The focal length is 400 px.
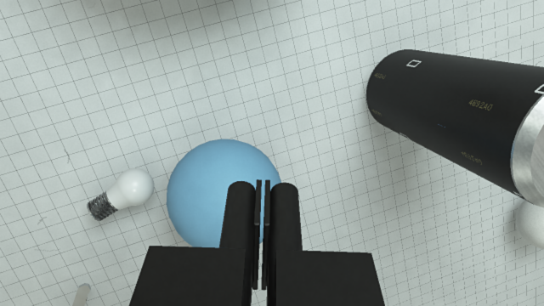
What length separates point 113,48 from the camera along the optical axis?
228mm

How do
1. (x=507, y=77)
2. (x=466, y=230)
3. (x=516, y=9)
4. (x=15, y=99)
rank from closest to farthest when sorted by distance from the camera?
(x=507, y=77), (x=15, y=99), (x=516, y=9), (x=466, y=230)

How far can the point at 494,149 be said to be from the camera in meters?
0.157

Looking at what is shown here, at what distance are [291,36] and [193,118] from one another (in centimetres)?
7.9

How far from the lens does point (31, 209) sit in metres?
0.246

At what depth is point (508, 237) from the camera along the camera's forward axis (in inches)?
13.28

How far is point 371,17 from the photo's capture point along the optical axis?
25.4 centimetres

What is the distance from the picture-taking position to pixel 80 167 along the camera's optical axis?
24.4cm

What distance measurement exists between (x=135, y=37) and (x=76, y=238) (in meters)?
0.132

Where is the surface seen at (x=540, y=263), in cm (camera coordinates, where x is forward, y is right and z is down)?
(35.5, 23.5, 9.7)

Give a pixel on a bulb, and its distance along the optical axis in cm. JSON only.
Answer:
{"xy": [122, 194], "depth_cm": 23.3}

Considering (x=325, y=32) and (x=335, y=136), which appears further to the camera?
(x=335, y=136)

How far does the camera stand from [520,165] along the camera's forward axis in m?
0.148

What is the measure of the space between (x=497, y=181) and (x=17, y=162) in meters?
0.251

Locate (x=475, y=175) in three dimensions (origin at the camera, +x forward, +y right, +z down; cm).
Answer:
(31.0, 15.6, 1.7)

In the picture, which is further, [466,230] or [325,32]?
[466,230]

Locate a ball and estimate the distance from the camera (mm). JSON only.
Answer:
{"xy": [209, 186], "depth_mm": 202}

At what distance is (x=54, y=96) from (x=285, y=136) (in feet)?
0.454

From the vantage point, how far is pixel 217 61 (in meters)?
0.242

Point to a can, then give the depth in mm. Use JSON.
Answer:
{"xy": [467, 114], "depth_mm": 172}
